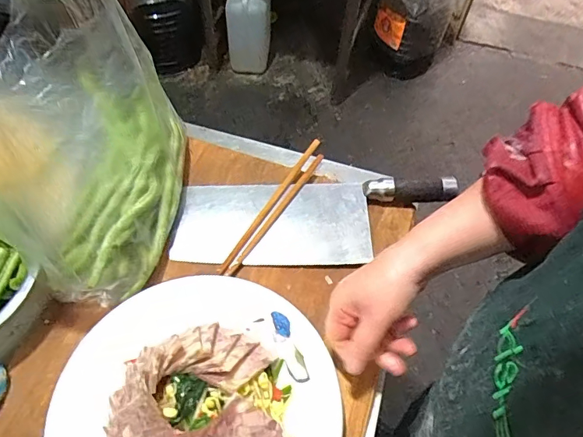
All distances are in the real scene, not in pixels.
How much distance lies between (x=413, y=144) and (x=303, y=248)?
129.2cm

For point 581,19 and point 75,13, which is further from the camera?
point 581,19

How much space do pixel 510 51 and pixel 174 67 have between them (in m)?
1.483

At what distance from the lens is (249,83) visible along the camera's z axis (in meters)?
1.822

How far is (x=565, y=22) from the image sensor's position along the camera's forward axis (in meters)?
2.145

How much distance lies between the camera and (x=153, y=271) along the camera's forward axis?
45.8 centimetres

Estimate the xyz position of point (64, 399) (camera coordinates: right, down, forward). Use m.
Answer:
(-0.194, 0.154, 0.377)

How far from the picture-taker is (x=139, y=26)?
1.598 m

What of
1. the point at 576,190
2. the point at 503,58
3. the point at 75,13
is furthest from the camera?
the point at 503,58

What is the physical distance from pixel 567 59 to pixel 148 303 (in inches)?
88.22

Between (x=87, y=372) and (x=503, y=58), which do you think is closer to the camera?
(x=87, y=372)

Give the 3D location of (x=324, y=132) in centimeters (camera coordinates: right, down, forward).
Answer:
(12.8, -33.2, 172.6)

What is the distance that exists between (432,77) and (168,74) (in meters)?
1.114

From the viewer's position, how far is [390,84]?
1.800m

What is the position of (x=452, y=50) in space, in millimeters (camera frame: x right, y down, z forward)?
(705, -738, 1962)

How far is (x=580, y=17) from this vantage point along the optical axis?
217.5 cm

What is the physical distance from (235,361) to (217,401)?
0.110 feet

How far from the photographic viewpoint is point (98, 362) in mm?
400

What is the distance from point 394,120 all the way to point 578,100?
4.708 feet

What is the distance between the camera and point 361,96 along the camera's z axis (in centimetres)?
178.1

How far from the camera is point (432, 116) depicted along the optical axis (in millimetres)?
1750

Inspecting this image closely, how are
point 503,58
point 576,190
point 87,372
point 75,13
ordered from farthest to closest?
point 503,58 → point 75,13 → point 87,372 → point 576,190
